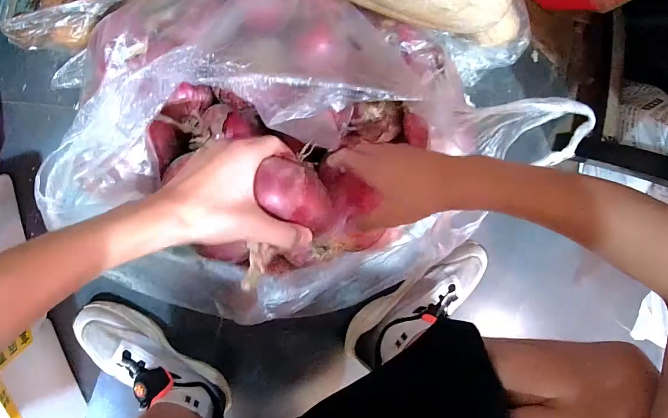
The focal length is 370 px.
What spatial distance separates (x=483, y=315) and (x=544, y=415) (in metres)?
0.528

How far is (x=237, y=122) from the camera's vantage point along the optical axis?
38.8cm

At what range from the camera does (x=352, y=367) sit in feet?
1.960

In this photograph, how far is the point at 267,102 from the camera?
0.273 m

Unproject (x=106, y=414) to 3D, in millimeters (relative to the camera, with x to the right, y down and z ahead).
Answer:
(-397, 354, 475)

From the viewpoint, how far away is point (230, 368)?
53.6 cm

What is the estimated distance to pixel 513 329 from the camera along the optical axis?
0.724 m

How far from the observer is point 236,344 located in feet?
1.727

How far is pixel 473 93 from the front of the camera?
559mm

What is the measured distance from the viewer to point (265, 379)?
0.565 meters

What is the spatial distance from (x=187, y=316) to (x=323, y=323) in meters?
0.213

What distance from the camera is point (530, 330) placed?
732 millimetres

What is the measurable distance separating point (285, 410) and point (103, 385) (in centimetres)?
34.3

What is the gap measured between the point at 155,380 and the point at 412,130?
455mm

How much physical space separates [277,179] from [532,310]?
0.717 meters

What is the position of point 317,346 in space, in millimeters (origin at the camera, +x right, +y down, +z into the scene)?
(-24, 224, 570)

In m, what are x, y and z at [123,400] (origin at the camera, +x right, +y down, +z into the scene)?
(-0.368, 0.329, 0.497)
